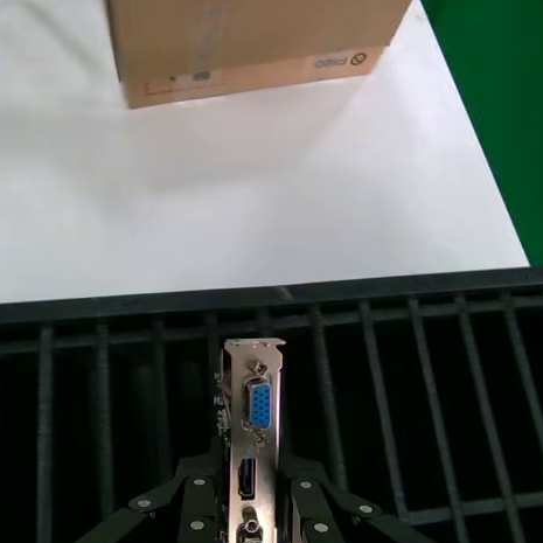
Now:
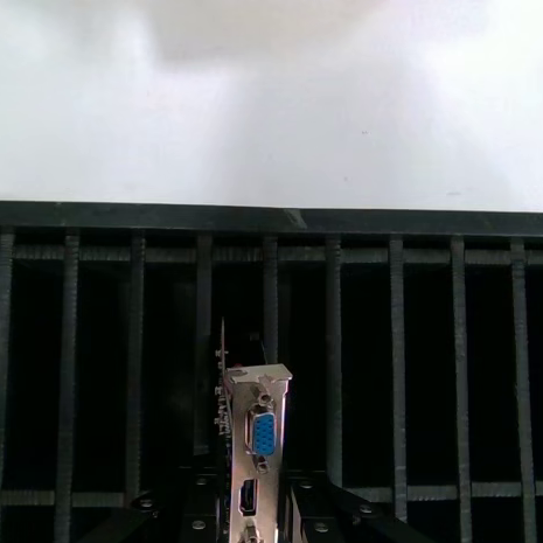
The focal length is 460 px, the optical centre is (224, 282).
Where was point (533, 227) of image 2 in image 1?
[467, 282]
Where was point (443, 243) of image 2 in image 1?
[402, 302]
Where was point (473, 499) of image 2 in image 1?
[466, 517]
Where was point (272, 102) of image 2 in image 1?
[245, 203]
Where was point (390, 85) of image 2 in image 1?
[339, 183]
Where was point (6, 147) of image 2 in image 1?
[19, 259]
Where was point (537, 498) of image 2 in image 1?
[519, 510]
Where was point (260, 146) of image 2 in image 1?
[239, 240]
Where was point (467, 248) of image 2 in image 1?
[421, 304]
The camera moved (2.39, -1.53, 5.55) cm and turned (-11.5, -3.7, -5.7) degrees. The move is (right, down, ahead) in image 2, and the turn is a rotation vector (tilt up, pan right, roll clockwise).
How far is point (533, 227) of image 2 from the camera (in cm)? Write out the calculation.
Match in image 1: (467, 282)
Lens distortion: small
Without the rotation = (467, 282) rotated by (11.5, 3.7, 5.7) degrees = (514, 214)
Shift in x = 514 − 533 = -19 px
Pixels from centre = 514 − 224 = 290 px
Depth = (focal length × move right − pixels from centre × move ahead) / shift = (460 × 2.39 − 290 × 5.55) / (-19) = (1099.4 − 1609.5) / (-19) = -510.1 / (-19) = 26.8 cm
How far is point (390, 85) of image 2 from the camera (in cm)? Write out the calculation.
Match in image 1: (339, 183)
Lens distortion: small
Without the rotation = (339, 183) rotated by (11.5, 3.7, 5.7) degrees = (395, 93)
Shift in y = 93 − 85 = 8 px, too small to triangulate
Estimated depth ≈ 43.1 cm
